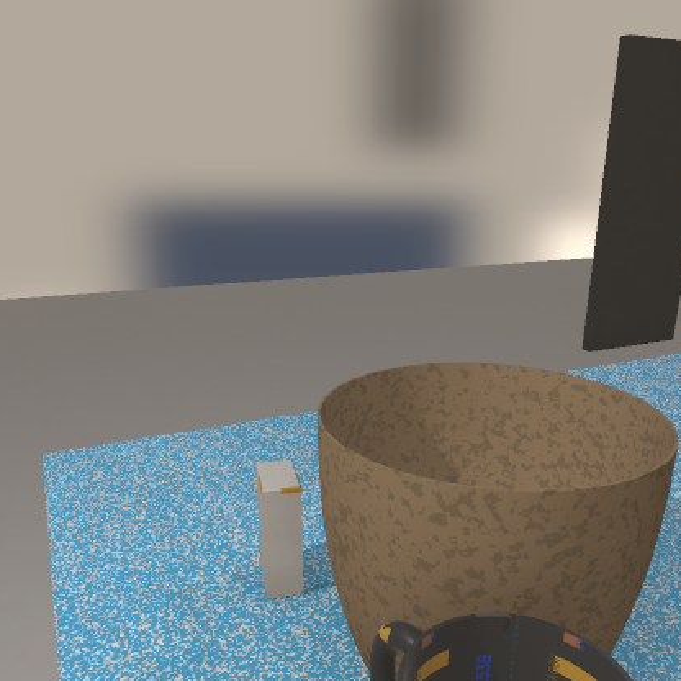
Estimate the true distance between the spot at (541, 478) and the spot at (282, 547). 15 centimetres
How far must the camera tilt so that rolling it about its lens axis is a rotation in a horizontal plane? 75°
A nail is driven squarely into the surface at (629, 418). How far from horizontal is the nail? 1°
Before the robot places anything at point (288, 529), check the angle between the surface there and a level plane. 90°
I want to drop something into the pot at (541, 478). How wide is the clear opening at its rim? 15 centimetres
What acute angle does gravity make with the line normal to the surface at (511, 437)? 86°
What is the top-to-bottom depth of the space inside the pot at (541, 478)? 12 centimetres
